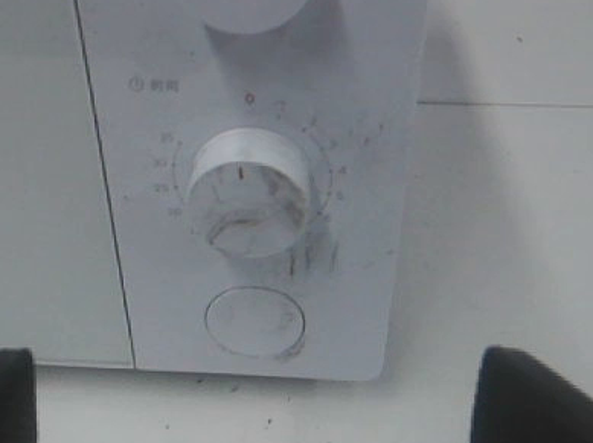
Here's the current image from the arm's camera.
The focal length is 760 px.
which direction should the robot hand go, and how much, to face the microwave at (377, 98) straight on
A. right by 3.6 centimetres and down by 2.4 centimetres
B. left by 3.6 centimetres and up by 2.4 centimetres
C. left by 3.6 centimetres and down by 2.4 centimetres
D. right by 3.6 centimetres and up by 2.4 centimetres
D
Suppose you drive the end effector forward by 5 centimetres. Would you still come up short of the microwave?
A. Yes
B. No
A
